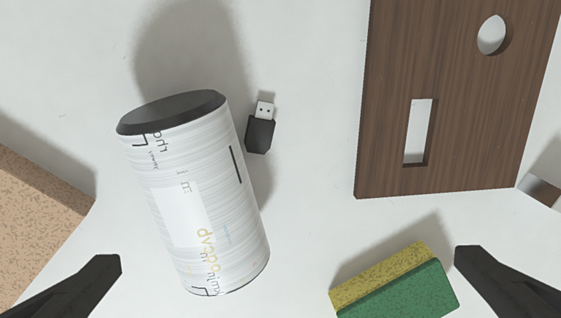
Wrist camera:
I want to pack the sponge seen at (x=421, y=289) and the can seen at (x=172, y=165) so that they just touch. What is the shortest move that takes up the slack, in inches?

Roughly 4 inches

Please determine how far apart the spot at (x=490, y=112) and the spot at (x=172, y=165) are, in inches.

Roughly 9 inches

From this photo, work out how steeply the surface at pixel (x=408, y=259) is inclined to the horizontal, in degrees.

Roughly 90°

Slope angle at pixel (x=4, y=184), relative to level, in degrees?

Roughly 0°

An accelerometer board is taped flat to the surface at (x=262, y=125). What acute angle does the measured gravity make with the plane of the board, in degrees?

Roughly 90°

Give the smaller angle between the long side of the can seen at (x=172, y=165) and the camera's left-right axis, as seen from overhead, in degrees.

Roughly 77°

